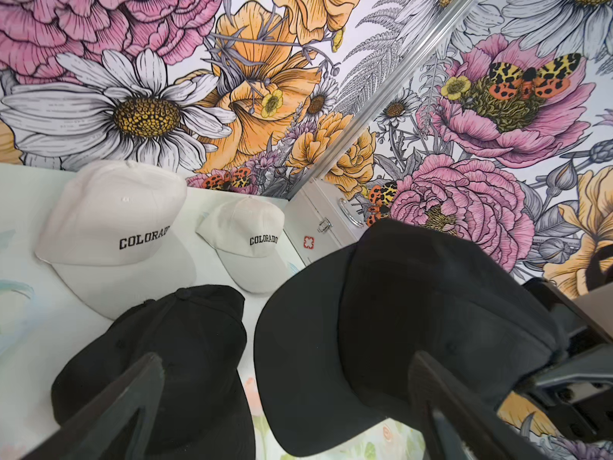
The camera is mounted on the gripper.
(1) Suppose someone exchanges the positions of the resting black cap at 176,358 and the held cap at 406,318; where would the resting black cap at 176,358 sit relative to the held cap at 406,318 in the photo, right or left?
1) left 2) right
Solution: 2)
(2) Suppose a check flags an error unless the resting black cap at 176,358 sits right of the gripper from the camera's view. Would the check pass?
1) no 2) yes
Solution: 1)
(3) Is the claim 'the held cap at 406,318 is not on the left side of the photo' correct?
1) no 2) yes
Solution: 2)
